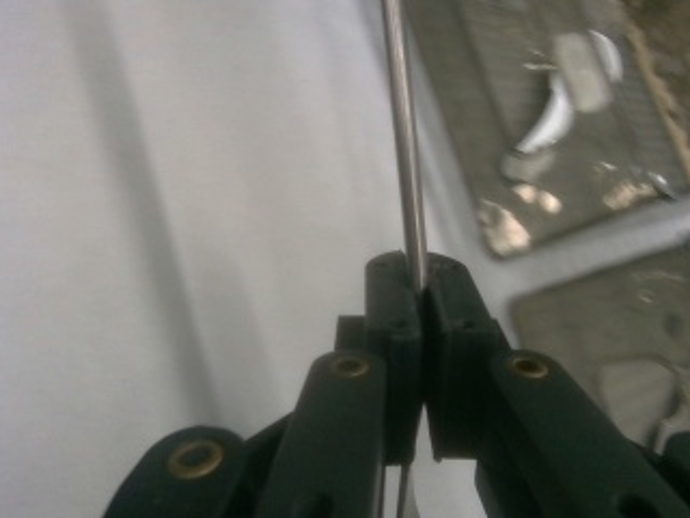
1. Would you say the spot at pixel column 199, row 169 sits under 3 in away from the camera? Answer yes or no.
no
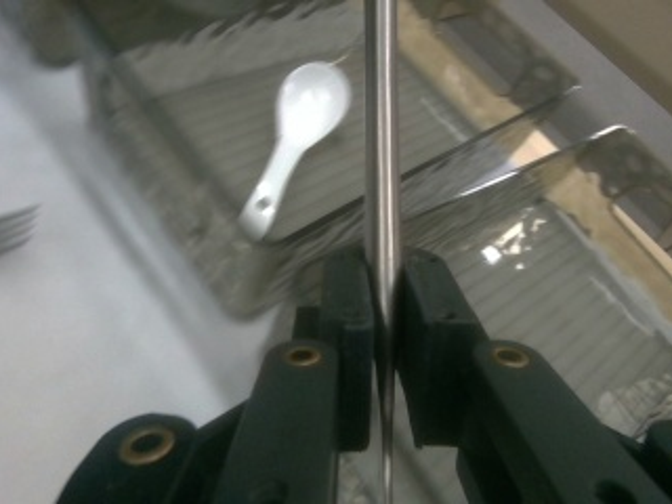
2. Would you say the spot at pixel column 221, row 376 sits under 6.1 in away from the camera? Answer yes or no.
no
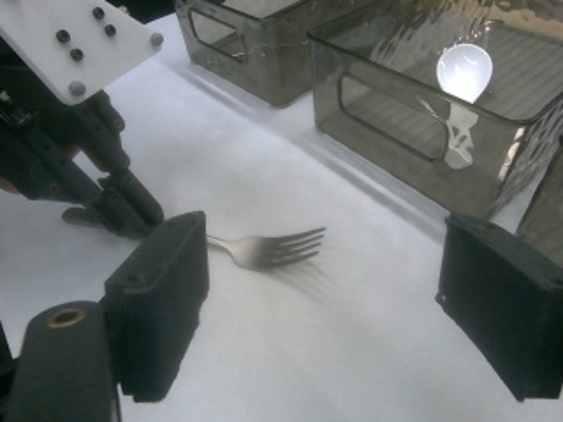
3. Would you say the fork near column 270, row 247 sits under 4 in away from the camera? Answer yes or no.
no
